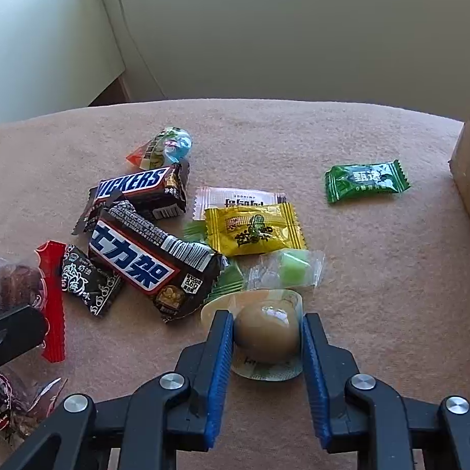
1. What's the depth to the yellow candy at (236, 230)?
Approx. 150 mm.
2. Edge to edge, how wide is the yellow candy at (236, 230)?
Approx. 24 mm.
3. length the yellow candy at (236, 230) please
Approx. 46 mm.
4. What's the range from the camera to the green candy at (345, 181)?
Approx. 169 mm.
